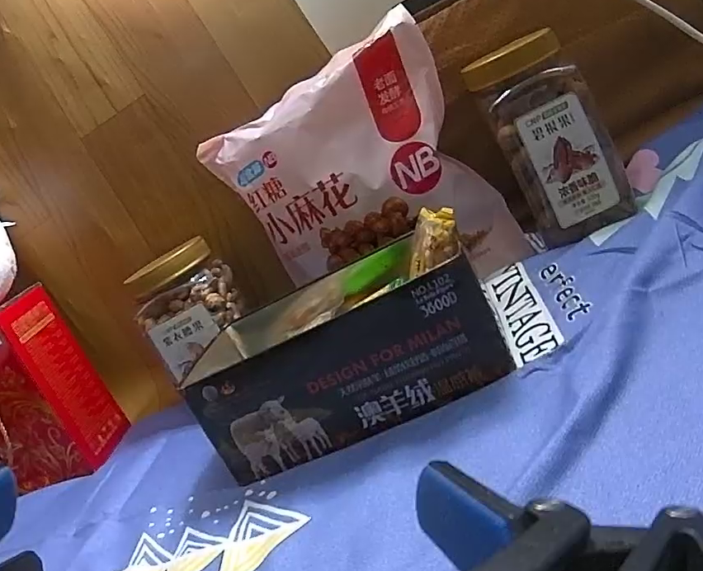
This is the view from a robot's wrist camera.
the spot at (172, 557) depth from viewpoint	35.4 cm
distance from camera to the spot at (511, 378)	35.2 cm
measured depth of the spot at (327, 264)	55.1 cm
